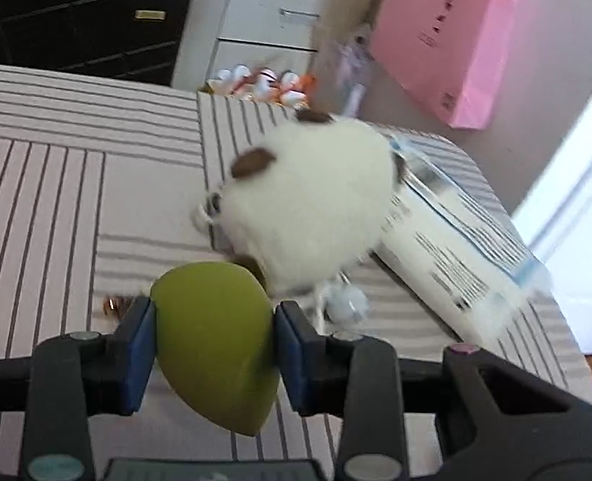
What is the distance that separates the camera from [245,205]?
8.75 inches

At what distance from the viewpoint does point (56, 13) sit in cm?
73.1

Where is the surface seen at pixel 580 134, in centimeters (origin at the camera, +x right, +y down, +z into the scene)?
(43.0, -14.4, 71.7)

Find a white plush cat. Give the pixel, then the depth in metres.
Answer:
(310, 197), 0.224 metres

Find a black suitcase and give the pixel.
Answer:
(85, 20)

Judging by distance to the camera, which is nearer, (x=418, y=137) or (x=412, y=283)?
(x=412, y=283)

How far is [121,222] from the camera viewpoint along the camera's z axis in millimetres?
246

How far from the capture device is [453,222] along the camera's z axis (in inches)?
12.19

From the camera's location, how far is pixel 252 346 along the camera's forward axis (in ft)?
0.488

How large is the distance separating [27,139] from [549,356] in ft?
1.048

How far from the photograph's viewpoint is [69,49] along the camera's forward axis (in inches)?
30.93

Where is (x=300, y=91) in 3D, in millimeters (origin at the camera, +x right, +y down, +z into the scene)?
(15, -347, 1236)

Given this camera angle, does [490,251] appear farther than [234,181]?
Yes

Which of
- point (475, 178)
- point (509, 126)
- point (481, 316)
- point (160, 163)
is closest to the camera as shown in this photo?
point (481, 316)

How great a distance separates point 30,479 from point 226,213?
0.577 ft

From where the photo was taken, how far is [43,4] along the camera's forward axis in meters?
0.711

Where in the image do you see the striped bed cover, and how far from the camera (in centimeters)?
[6,205], 22.6 centimeters

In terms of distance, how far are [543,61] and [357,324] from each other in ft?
2.249

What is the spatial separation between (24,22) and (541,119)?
2.700ft

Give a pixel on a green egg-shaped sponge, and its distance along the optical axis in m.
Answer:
[216,346], 0.149 m

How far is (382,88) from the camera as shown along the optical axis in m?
1.134
